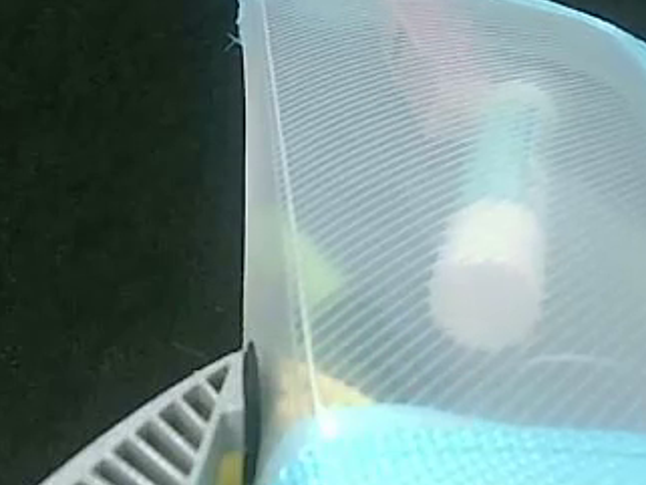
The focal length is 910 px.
Question: Compute the depth of the spot at pixel <486, 119> in camera coordinates. (Unit: mm) No need to be exact.
Answer: Measured from the camera, the spot at pixel <486, 119> is 260mm away.

Question: Compute the depth of the spot at pixel <214, 95> in camera coordinates. (Unit: mm) No need to be exact.
Answer: Measured from the camera, the spot at pixel <214, 95> is 264mm away.

Question: Compute the depth of the spot at pixel <59, 316> in camera coordinates. (Unit: mm) No need to be exact.
Answer: Measured from the camera, the spot at pixel <59, 316> is 231mm away.

Question: Compute the depth of the spot at pixel <71, 439> in camera coordinates. (Unit: mm) No need to be exact.
Answer: Measured from the camera, the spot at pixel <71, 439> is 220mm away.

Question: Compute the depth of the spot at pixel <393, 27> in camera coordinates. (Unit: mm) No need to be exact.
Answer: Measured from the camera, the spot at pixel <393, 27> is 274mm away.

